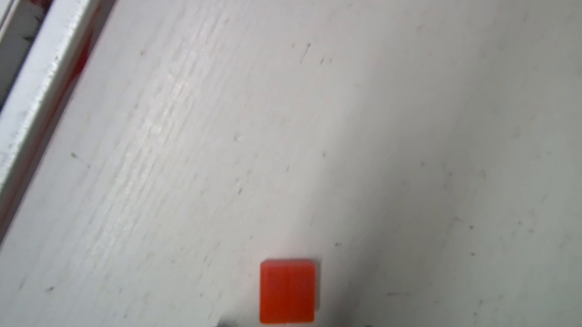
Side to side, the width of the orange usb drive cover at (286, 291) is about 18 mm.
